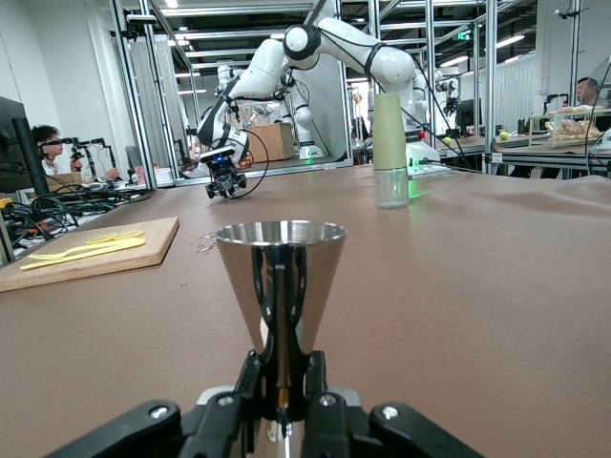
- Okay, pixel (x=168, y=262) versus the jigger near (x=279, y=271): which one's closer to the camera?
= jigger near (x=279, y=271)
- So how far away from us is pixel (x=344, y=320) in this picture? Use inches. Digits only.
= 13.0
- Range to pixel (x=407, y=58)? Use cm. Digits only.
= 105.3
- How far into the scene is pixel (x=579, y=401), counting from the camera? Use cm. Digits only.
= 20.7
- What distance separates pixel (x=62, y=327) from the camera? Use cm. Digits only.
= 37.5
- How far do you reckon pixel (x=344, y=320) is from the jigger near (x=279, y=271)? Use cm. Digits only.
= 22.7
